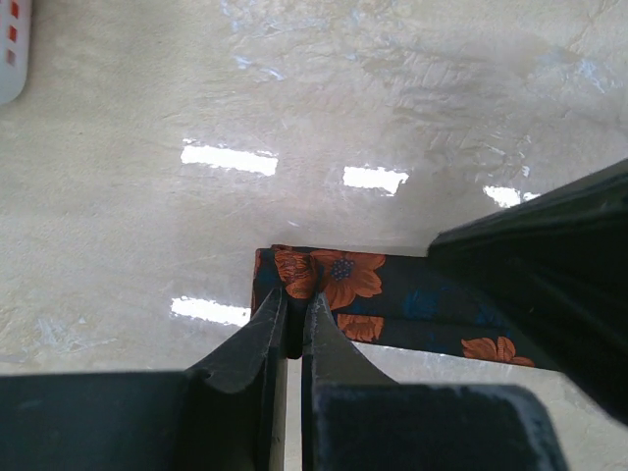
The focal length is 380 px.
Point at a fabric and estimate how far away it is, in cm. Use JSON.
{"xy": [389, 299], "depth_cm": 18.5}
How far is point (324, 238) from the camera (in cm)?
19.4
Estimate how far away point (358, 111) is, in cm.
19.0
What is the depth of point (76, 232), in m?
0.194
